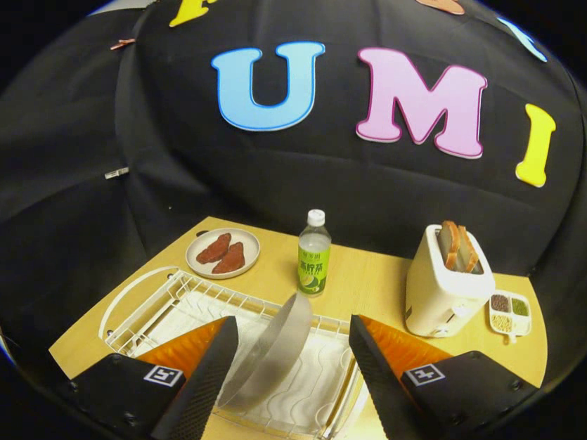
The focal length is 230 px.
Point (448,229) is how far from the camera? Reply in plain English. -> I'd say 0.34 m.
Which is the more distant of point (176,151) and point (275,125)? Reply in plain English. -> That would be point (176,151).
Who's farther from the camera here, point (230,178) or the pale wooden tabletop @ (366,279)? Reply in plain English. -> The more distant is point (230,178).
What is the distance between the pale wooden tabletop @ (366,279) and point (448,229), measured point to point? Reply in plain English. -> Looks like 0.24 m.
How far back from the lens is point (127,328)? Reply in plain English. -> Roughly 0.29 m from the viewpoint.
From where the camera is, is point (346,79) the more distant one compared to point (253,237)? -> No.
